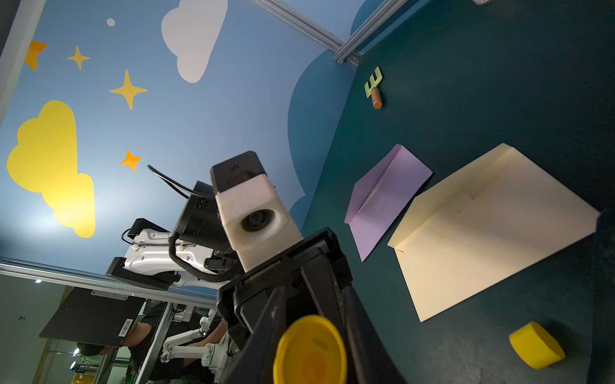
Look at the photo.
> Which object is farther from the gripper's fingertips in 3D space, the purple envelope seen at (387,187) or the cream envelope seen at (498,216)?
purple envelope
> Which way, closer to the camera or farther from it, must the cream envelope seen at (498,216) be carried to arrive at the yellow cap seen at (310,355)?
closer
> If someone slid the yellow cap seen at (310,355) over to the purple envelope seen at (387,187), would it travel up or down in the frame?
up
